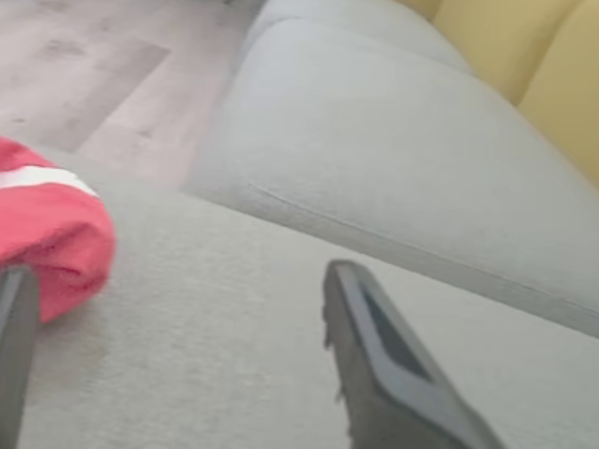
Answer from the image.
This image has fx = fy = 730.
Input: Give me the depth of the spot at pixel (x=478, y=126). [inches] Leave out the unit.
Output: 44.4
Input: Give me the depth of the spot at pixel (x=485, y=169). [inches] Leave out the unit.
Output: 35.3
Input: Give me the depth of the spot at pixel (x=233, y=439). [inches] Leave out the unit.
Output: 11.8
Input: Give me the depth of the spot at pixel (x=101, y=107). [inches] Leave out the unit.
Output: 67.9
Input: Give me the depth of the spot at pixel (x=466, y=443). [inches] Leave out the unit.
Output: 2.9
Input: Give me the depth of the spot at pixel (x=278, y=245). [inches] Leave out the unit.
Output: 19.5
